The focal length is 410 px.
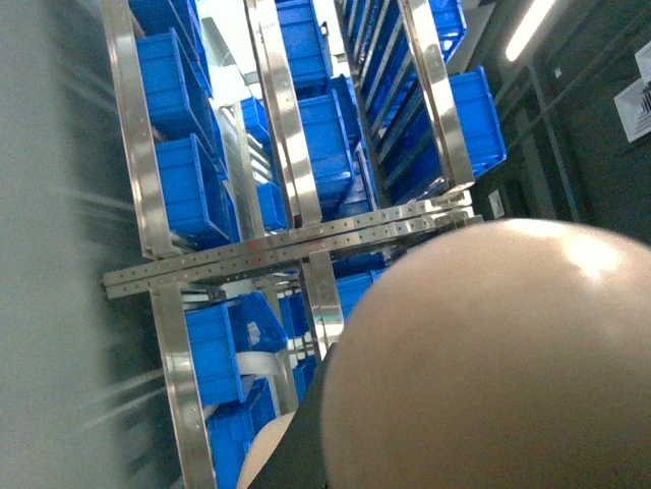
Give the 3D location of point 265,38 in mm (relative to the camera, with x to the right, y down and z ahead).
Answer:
(-269, -815, 1543)

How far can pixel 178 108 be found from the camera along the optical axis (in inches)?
63.11

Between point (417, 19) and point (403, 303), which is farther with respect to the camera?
point (417, 19)

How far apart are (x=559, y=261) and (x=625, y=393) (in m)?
0.020

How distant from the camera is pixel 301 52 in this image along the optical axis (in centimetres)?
162.7

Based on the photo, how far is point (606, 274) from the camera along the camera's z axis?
60mm

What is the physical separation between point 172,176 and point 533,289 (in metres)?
1.697

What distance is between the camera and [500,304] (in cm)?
6.0

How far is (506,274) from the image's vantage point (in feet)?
0.208

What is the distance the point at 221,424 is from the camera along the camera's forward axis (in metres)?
1.569

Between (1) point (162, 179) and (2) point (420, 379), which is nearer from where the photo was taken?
(2) point (420, 379)

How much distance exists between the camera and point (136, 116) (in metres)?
1.542

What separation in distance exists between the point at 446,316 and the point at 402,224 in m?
1.556

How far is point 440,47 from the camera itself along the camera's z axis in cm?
170.7

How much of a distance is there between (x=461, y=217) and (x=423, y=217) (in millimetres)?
152

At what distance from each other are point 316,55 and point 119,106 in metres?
0.781

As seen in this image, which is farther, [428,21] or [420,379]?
[428,21]

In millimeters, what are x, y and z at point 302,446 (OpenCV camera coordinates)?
(-7, 42, 88)

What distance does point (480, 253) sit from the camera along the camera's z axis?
6.8 cm

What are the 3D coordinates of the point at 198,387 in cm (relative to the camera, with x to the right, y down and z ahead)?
(-50.9, 50.0, 149.9)

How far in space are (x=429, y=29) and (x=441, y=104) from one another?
31.2 centimetres
